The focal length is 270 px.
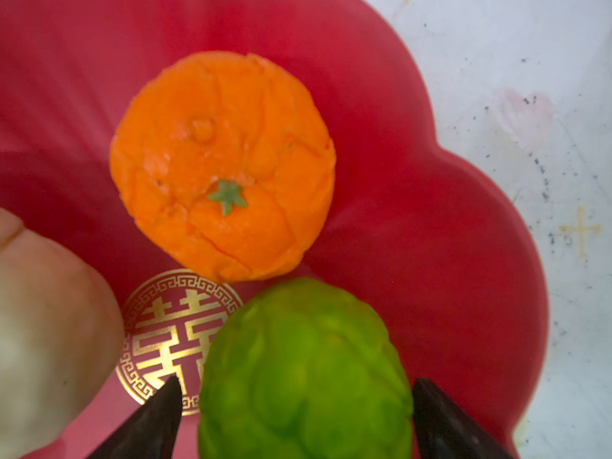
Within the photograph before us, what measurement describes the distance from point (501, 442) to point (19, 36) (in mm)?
191

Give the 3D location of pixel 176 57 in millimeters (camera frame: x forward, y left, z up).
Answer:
(94, 45, 55)

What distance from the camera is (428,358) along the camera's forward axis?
0.101 meters

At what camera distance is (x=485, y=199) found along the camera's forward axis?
88mm

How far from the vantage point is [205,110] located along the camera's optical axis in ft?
0.222

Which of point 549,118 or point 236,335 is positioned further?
point 549,118

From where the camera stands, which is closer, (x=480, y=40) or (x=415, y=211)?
(x=415, y=211)

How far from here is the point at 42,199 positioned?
0.105 metres

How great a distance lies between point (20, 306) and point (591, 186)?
0.822ft

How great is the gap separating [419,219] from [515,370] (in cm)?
5.3

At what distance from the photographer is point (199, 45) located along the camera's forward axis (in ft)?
0.300

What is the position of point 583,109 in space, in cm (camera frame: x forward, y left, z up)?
(15.9, -15.6, 6.3)

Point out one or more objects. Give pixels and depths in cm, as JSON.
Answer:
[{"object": "green round fruit", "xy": [304, 373], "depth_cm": 6.6}]

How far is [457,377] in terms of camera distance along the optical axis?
0.094m

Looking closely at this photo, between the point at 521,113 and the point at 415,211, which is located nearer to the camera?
the point at 415,211

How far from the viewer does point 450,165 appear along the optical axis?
3.45 inches

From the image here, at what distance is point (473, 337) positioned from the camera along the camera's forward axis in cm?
9.3

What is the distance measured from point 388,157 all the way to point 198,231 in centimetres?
6.8
